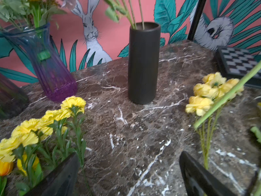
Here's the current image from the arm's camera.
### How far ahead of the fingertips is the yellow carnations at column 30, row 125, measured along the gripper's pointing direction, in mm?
Roughly 150 mm ahead of the tips.

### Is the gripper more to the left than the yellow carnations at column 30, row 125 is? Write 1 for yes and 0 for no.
0

